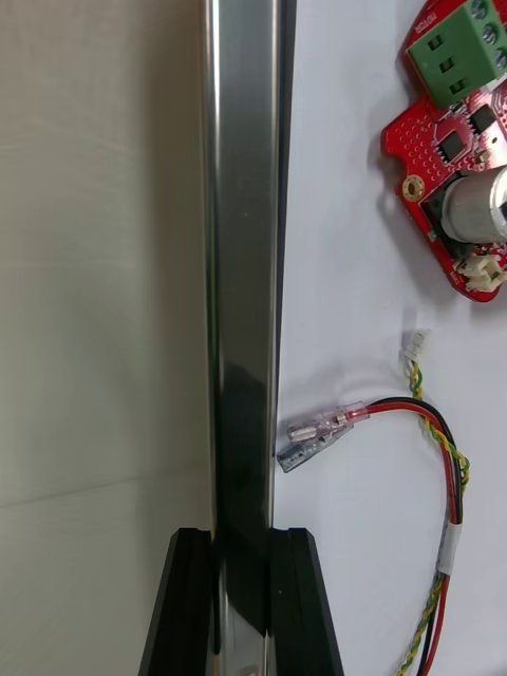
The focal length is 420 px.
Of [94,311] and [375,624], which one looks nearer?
[94,311]

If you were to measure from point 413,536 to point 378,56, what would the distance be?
0.599ft

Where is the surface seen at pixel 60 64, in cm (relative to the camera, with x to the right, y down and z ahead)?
(-4.4, -6.5, 9.9)

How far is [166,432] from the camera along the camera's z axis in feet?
0.444

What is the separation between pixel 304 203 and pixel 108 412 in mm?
88

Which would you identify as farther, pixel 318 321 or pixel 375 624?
pixel 375 624

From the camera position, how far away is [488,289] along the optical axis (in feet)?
0.492

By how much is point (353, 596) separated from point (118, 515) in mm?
114

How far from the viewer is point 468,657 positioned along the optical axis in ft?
0.718

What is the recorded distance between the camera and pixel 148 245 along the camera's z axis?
0.116m

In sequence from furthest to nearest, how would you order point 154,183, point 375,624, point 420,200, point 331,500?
point 375,624, point 331,500, point 420,200, point 154,183

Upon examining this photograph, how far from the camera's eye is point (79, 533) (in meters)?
0.140

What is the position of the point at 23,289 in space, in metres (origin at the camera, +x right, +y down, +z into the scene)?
(-0.060, -0.013, 0.113)

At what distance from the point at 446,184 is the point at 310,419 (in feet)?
0.298

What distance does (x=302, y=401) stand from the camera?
5.75 inches

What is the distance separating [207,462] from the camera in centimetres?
14.2

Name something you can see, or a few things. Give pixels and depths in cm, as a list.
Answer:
- round red circuit board (454, 138): 13.0 cm

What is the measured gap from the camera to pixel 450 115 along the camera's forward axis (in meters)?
0.127
